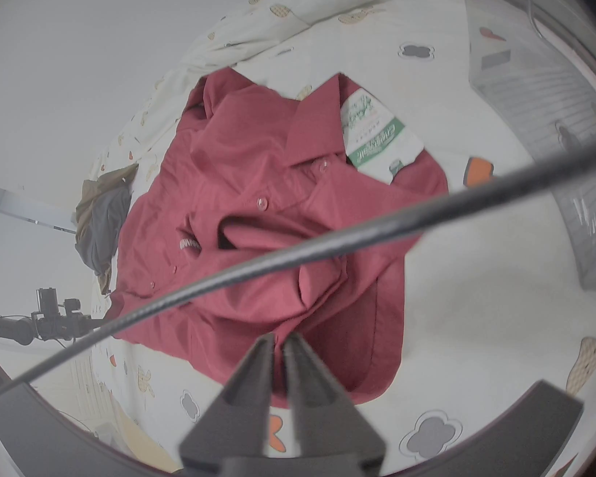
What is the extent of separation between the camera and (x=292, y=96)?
0.706 feet

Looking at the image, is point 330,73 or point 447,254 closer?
point 447,254

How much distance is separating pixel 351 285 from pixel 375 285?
0.057ft

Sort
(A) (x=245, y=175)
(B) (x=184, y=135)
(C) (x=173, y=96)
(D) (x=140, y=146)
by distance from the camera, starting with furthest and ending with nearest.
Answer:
(D) (x=140, y=146) → (C) (x=173, y=96) → (B) (x=184, y=135) → (A) (x=245, y=175)

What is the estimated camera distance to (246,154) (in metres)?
0.184

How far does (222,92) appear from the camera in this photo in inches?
9.08

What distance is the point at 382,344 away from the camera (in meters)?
0.111

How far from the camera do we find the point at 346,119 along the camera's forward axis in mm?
150

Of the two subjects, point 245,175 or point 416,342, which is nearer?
point 416,342

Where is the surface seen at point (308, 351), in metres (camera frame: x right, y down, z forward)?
(0.005, 0.048, 0.073)

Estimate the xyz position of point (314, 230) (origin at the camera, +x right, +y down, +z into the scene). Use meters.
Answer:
(0.013, -0.006, 0.142)

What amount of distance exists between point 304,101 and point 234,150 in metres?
0.091

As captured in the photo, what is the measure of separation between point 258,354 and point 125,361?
554 mm

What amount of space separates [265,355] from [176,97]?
2.118 ft

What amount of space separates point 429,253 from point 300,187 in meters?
0.109

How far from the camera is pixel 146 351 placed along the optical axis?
0.842 feet

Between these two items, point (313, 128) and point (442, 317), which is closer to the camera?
point (442, 317)

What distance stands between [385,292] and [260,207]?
12.1cm

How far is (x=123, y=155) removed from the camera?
2.114 ft

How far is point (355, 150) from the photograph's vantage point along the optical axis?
143 millimetres

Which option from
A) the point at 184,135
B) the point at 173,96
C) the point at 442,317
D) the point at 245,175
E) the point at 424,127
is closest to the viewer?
the point at 442,317

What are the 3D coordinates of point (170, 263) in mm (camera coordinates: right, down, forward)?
(-198, 40, 254)

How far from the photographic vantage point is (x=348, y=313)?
0.120 metres
